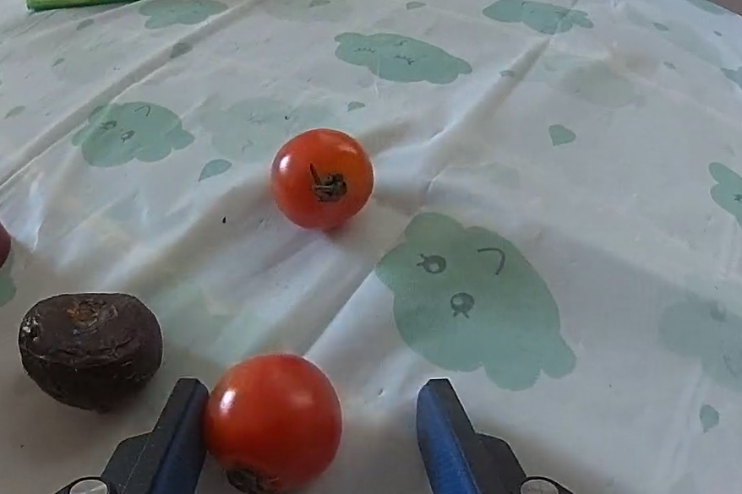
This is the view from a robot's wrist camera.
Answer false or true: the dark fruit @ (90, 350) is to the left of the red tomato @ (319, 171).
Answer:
true
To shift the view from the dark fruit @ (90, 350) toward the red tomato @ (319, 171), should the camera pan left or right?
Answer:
right
